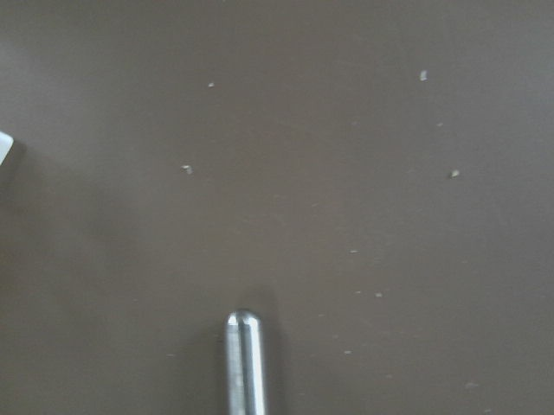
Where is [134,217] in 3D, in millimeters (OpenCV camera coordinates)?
(-98, 5, 276)

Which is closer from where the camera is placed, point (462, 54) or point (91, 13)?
point (462, 54)

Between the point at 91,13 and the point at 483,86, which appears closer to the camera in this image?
the point at 483,86

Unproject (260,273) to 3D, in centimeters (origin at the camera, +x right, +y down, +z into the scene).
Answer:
(-1.1, 4.2, 26.5)

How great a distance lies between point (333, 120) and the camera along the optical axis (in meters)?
0.278

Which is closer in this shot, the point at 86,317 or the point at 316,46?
the point at 86,317

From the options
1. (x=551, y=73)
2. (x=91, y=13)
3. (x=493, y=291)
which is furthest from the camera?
(x=91, y=13)

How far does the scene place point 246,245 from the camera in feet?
0.880

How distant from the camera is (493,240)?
0.259 metres

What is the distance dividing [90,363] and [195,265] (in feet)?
0.303

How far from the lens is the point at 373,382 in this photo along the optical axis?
0.820 ft

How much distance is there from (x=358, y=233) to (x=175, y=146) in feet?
0.458

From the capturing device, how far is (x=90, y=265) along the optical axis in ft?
0.893

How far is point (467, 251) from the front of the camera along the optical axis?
25.9cm

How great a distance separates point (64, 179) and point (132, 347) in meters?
0.126

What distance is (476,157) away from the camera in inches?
10.56

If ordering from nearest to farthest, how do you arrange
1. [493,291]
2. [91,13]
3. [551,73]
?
[493,291], [551,73], [91,13]

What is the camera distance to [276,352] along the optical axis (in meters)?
0.256

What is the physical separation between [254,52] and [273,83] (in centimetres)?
2.8

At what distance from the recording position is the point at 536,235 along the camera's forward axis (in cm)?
25.8

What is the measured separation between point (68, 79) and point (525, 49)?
326 mm

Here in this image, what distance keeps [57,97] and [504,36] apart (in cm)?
32.2

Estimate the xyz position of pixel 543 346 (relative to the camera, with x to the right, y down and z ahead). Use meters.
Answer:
(0.164, 0.084, 0.247)
